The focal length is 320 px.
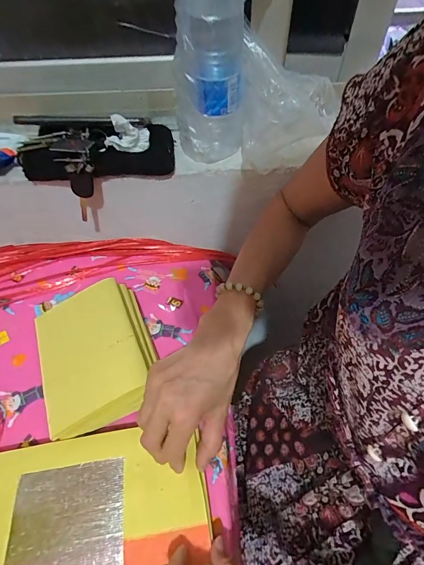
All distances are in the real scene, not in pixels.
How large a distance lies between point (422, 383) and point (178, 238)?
408 millimetres

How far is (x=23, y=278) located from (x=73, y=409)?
266mm

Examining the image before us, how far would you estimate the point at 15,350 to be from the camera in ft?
1.43

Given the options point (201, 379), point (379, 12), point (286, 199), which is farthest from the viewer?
point (379, 12)

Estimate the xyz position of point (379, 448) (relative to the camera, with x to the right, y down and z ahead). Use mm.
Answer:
(129, 128, 249)

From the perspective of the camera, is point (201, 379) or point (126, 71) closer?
point (201, 379)

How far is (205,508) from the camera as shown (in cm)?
29.7

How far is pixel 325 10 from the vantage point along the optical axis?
42.2 cm

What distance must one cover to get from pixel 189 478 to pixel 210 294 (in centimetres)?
24.2

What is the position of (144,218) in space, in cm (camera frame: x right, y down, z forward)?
(-10.7, -10.1, 50.9)

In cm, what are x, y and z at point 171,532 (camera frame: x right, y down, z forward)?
(-3.7, 22.5, 29.1)

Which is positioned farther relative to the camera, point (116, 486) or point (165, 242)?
point (165, 242)

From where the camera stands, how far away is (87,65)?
446mm

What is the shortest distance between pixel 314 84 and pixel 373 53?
4.45 inches

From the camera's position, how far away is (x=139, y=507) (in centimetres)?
30.4

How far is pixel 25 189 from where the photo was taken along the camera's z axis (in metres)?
0.46

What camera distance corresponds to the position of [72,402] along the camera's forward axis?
0.34 m

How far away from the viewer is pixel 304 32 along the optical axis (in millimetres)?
432

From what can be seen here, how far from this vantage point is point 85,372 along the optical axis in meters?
0.36

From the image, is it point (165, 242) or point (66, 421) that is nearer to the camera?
point (66, 421)

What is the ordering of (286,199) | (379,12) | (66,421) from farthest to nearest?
(379,12) > (286,199) > (66,421)

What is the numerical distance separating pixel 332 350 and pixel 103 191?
0.37 metres

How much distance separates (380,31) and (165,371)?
20.93 inches
